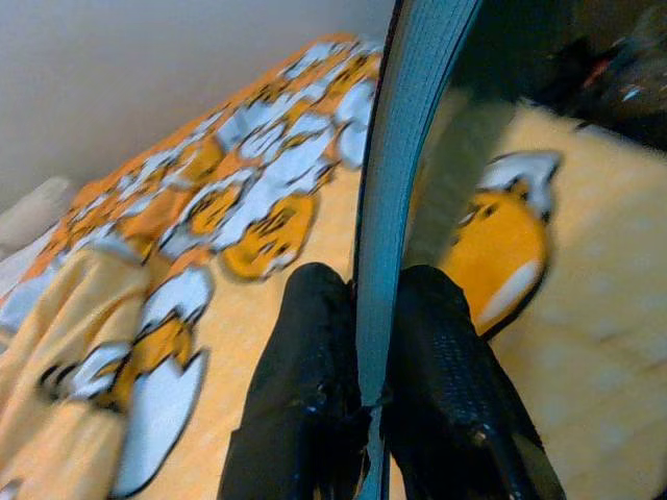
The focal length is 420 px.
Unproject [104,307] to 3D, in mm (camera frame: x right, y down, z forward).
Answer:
(-242, 63, 448)

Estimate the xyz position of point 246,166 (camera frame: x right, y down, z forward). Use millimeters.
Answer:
(-146, -138, 708)

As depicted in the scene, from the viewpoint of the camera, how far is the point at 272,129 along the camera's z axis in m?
0.790

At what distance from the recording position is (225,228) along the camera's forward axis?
547 millimetres

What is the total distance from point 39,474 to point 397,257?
1.220 feet

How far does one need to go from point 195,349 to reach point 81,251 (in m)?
0.212

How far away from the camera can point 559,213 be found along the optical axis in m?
0.293

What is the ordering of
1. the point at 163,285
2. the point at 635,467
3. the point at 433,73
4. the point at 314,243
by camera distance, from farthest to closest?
the point at 163,285, the point at 314,243, the point at 635,467, the point at 433,73

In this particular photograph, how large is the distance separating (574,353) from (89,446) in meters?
0.342

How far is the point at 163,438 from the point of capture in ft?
1.066

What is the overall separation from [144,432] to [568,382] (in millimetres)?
309

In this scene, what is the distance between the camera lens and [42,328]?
429 millimetres

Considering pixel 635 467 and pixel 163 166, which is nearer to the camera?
pixel 635 467

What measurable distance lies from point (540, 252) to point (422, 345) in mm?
244

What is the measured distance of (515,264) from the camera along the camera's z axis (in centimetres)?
27.8

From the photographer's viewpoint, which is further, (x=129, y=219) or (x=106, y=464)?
(x=129, y=219)

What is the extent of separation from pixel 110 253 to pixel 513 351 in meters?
0.447

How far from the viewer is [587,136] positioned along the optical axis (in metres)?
0.361

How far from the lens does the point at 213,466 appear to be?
28.3 centimetres

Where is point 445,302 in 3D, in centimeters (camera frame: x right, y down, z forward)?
(1.9, 0.9, 7.1)

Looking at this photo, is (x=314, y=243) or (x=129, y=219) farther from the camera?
(x=129, y=219)

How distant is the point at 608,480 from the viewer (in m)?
0.190

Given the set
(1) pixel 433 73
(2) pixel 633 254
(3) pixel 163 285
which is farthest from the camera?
(3) pixel 163 285
